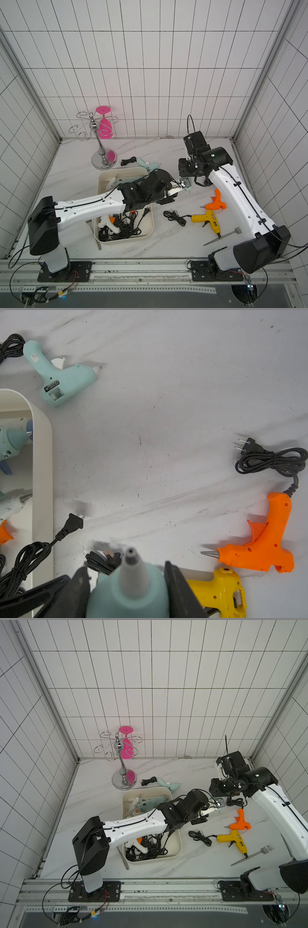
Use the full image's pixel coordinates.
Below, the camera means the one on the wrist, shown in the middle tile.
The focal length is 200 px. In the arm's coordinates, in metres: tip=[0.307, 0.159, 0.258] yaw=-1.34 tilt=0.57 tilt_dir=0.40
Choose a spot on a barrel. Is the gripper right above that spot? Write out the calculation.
Barrel: at (128, 601)
Going straight down, the gripper lands at: (129, 577)
Offset right in the picture: about 0.002 m
Offset up in the picture: about 0.001 m
Picture right, in the arm's axes = (cos(yaw), sin(yaw)) = (cos(-1.34), sin(-1.34)) = (0.229, -0.973)
Picture up, in the arm's axes = (-sin(yaw), cos(yaw)) = (0.973, 0.229)
Move = offset right * picture right + offset up * picture up = 0.002 * (0.229, -0.973) + 0.001 * (0.973, 0.229) = (0.001, -0.002) m
New position = tip + move = (0.307, 0.159) + (0.001, -0.002) = (0.308, 0.157) m
Distance to move = sqrt(0.001^2 + (-0.002)^2) = 0.002 m
Lined up (within 0.02 m)? 0.002 < 0.02, so yes
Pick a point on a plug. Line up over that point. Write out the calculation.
Plug: at (72, 524)
Going straight down, the gripper lands at: (129, 577)
Offset right in the picture: about -0.120 m
Offset up in the picture: about -0.021 m, ignoring height (the point only appears above the landing spot because of the viewpoint)
Picture right, in the arm's axes = (cos(yaw), sin(yaw)) = (cos(-1.34), sin(-1.34)) = (0.229, -0.973)
Picture up, in the arm's axes = (-sin(yaw), cos(yaw)) = (0.973, 0.229)
Move = offset right * picture right + offset up * picture up = -0.120 * (0.229, -0.973) + (-0.021) * (0.973, 0.229) = (-0.048, 0.112) m
New position = tip + move = (0.307, 0.159) + (-0.048, 0.112) = (0.259, 0.271) m
Distance to move = sqrt((-0.048)^2 + 0.112^2) = 0.122 m
Lined up to begin with (within 0.02 m)? 0.122 >= 0.02, so no
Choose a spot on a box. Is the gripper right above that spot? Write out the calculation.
Box: at (42, 457)
Going straight down, the gripper lands at: (129, 577)
Offset right in the picture: about -0.155 m
Offset up in the picture: about 0.079 m
Picture right, in the arm's axes = (cos(yaw), sin(yaw)) = (cos(-1.34), sin(-1.34)) = (0.229, -0.973)
Picture up, in the arm's axes = (-sin(yaw), cos(yaw)) = (0.973, 0.229)
Move = offset right * picture right + offset up * picture up = -0.155 * (0.229, -0.973) + 0.079 * (0.973, 0.229) = (0.041, 0.169) m
New position = tip + move = (0.307, 0.159) + (0.041, 0.169) = (0.348, 0.328) m
Distance to move = sqrt(0.041^2 + 0.169^2) = 0.174 m
Lined up (within 0.02 m)? 0.174 >= 0.02, so no
